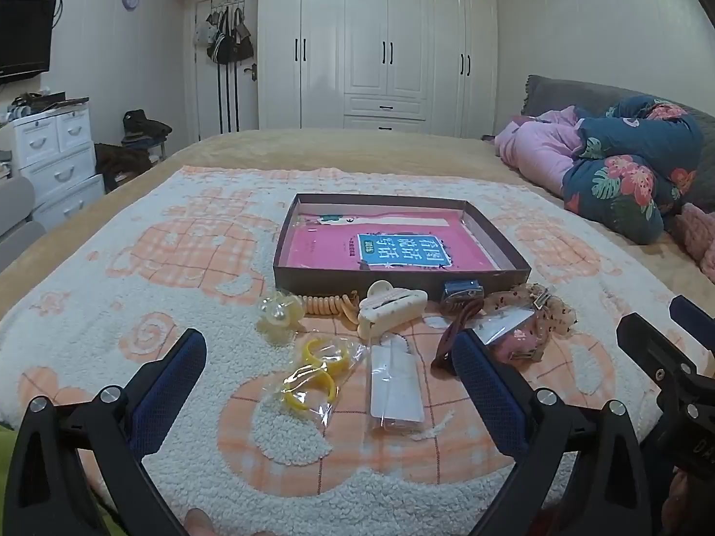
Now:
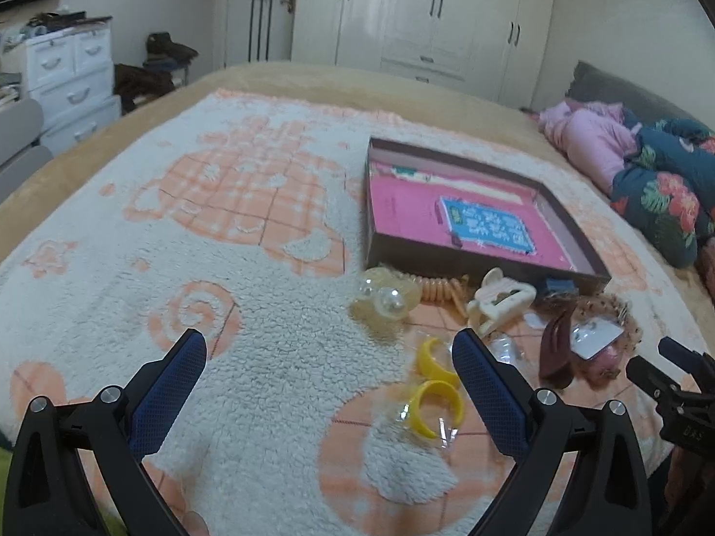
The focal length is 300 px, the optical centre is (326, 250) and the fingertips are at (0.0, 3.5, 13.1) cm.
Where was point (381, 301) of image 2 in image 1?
[271, 313]
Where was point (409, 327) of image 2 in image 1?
[303, 334]
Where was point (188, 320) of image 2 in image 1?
[144, 337]
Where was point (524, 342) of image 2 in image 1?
[417, 339]
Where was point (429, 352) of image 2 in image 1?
[308, 350]
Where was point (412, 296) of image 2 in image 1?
[294, 307]
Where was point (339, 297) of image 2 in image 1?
[251, 317]
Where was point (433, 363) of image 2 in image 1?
[310, 355]
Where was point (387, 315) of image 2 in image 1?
[276, 323]
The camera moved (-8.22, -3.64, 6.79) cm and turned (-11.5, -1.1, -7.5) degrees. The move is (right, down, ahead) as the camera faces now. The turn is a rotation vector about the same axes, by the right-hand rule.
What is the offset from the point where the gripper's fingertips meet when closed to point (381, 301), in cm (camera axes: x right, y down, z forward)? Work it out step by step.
Match in image 1: (271, 313)
Lens distortion: small
Corrected for the turn = (271, 313) rotated by (11.5, 1.1, 7.5) degrees = (274, 245)
Shift in x = 274 - 381 = -107 px
Pixels from centre = 274 - 326 = -52 px
Depth = (focal length · move right - pixels from centre · move ahead) / shift = (300 · (-8.22) - (-52) · 6.79) / (-107) = (-2466 - (-353.08)) / (-107) = -2112.92 / (-107) = 19.7 cm
Right of the camera = (x - centre x) · depth / focal length = (381 - 326) · 19.7 / 300 = 3.6 cm
Down from the camera = (y - centre y) · depth / focal length = (301 - 250) · 19.7 / 300 = 3.3 cm
Offset = (right, down, depth) - fingertips = (3.6, 3.3, 19.7) - (0.0, 3.5, 13.1) = (3.6, -0.2, 6.6) cm
Between the fingers? no
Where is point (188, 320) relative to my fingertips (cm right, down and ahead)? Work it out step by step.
Match in image 1: (144, 337)
Lens distortion: too large to triangulate
Depth ≈ 18.5 cm
Right of the camera ≈ -9.4 cm
Down from the camera ≈ 4.7 cm
Offset = (right, down, depth) - fingertips = (-9.4, 4.7, 18.5) - (0.0, 3.5, 13.1) = (-9.4, 1.2, 5.4) cm
Between the fingers? no
